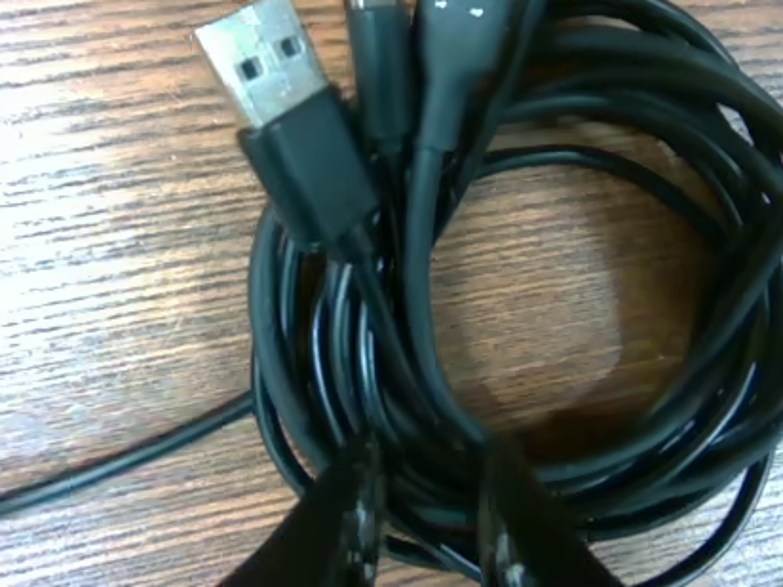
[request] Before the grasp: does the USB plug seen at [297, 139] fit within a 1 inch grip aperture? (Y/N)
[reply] Y
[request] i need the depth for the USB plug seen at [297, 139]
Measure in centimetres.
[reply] 7.5 centimetres
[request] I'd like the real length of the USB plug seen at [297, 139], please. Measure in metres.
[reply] 0.035 metres
